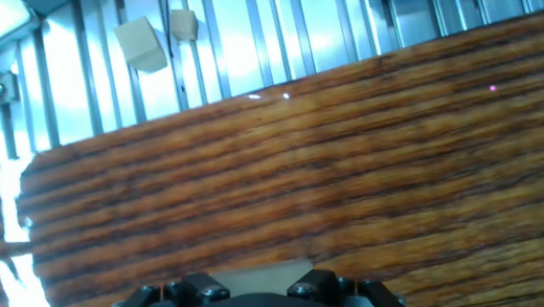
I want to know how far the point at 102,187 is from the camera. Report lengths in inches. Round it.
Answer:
Approximately 16 in.
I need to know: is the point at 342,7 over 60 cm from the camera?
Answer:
no
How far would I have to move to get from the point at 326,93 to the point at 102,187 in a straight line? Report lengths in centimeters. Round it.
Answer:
22 cm or so.
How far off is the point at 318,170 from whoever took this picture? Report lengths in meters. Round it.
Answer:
I'd say 0.42 m.
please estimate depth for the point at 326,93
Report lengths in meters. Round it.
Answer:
The camera is 0.42 m from the point at 326,93.
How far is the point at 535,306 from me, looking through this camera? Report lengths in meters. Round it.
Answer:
Maybe 0.40 m.
